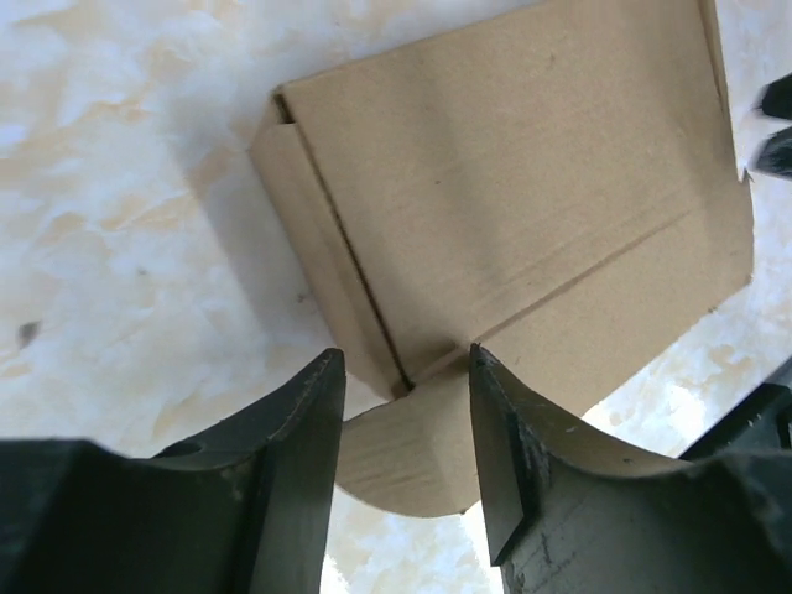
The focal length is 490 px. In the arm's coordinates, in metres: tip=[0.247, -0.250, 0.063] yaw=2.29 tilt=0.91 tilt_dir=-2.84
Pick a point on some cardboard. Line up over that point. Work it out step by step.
Cardboard: pixel (512, 182)
Where the gripper would land: (405, 359)
Offset right in the picture ≈ 0.035 m
Offset up in the picture ≈ 0.056 m
Picture right, in the arm's axes = (cos(yaw), sin(yaw)) = (cos(2.29), sin(2.29)) = (-0.659, 0.752)
Picture up, in the arm's axes = (-sin(yaw), cos(yaw)) = (-0.752, -0.659)
Move = offset right × picture right + offset up × picture up = 0.035 × (-0.659, 0.752) + 0.056 × (-0.752, -0.659) = (-0.065, -0.011) m
Goal = tip + move = (0.247, -0.250) + (-0.065, -0.011) = (0.182, -0.261) m
Distance to move = √((-0.065)² + (-0.011)²) = 0.066 m
Lined up already (within 0.02 m)? 0.066 ≥ 0.02, so no
